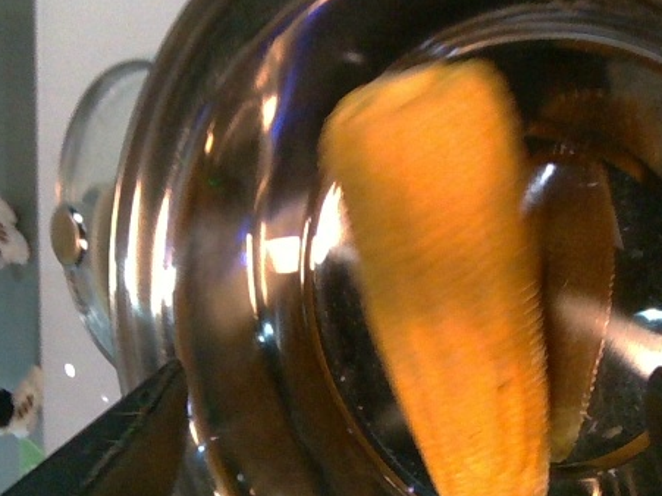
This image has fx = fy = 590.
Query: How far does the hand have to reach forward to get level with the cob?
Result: 4.9 centimeters
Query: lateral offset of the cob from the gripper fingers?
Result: Right by 1.4 centimeters
